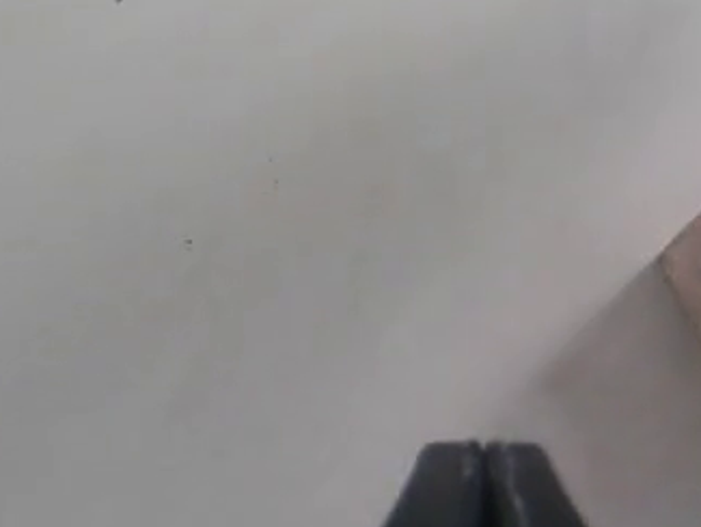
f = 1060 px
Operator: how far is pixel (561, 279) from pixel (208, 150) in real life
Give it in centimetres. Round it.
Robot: 10 cm
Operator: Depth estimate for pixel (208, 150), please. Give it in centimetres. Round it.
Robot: 27 cm
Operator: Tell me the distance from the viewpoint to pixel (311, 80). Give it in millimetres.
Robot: 284 mm
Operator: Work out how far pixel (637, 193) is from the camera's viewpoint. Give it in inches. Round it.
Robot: 11 in
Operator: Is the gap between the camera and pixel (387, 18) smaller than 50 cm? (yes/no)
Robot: yes
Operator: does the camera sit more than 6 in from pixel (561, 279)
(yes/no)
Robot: yes
